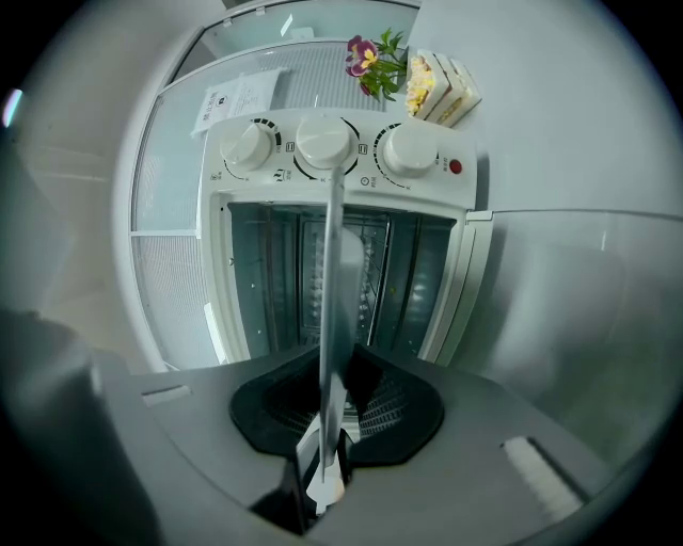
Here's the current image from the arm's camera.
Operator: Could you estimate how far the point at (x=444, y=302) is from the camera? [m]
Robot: 0.139 m
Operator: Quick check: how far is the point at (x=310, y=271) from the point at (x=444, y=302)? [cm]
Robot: 30.3 cm
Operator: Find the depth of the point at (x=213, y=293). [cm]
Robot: 13.3 cm
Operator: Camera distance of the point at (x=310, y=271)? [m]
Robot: 0.383 m
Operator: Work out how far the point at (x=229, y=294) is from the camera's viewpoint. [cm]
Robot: 14.3 cm
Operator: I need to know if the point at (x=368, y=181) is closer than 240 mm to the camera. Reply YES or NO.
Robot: YES
